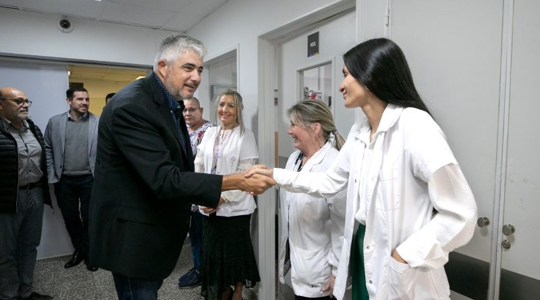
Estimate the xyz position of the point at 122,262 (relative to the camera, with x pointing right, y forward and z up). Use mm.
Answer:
(-605, 1303, -463)

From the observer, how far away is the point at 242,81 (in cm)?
288

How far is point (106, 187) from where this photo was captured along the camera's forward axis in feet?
4.33

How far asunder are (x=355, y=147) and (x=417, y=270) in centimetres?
50

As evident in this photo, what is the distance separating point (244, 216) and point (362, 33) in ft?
5.11

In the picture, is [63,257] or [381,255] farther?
[63,257]

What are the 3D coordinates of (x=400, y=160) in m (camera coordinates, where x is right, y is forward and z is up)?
(0.43, 1.05, -0.04)

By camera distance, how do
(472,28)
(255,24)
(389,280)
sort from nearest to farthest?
(389,280) → (472,28) → (255,24)

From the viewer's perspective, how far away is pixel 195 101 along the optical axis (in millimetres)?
3154

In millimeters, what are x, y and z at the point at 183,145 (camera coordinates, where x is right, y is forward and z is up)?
(-400, 1463, 22)

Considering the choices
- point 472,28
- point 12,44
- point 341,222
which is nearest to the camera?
point 472,28

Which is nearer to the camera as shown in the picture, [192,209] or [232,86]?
[192,209]

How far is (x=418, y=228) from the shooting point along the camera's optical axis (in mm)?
1055

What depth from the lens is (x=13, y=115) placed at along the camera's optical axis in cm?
264

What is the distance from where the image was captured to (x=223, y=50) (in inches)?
125

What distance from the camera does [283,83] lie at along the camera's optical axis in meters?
2.62

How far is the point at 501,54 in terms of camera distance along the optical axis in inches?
45.9

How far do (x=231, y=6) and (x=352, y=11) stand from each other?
1.53 meters

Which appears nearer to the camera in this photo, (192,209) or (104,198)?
(104,198)

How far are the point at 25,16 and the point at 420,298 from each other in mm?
4349

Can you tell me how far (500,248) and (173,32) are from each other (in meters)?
4.12

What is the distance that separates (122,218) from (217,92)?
9.06 feet

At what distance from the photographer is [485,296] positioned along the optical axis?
49.3 inches
